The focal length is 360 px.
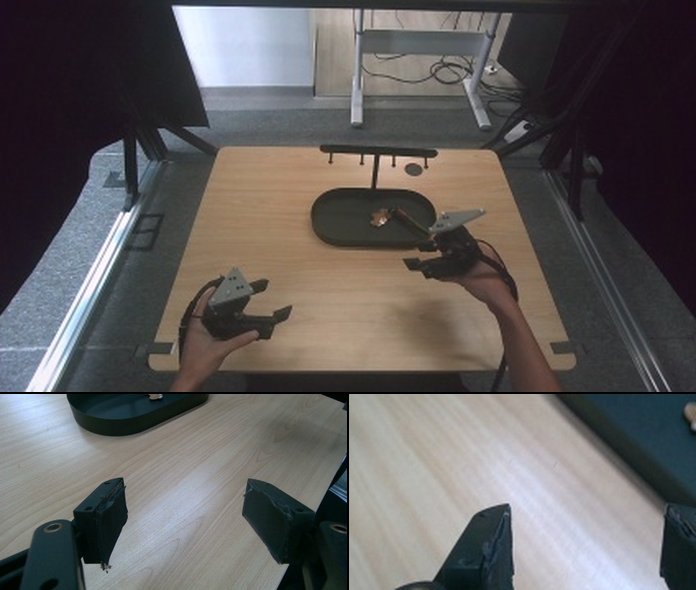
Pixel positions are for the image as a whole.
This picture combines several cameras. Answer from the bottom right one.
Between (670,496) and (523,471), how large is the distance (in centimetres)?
9.9

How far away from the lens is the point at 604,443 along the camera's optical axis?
0.817ft

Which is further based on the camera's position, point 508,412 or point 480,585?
point 508,412

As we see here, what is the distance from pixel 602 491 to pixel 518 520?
0.191ft

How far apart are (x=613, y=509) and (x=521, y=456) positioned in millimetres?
76

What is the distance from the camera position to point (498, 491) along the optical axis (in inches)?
9.61

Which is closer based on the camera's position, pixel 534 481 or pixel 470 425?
pixel 534 481

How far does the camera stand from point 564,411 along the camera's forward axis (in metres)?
0.27

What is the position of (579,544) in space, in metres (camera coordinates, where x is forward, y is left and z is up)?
(0.215, -0.035, -0.033)

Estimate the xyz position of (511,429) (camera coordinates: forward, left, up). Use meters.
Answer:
(0.270, 0.007, 0.047)

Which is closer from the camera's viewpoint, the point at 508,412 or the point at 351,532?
the point at 351,532

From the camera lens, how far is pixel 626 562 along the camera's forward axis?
0.671ft

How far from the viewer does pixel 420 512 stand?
0.24 meters

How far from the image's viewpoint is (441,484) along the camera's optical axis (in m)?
0.25

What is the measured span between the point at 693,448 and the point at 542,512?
0.11 m

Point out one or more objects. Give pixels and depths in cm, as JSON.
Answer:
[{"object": "tray", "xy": [637, 406], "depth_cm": 26.3}]

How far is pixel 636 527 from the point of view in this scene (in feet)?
0.71

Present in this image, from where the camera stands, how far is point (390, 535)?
0.24 m
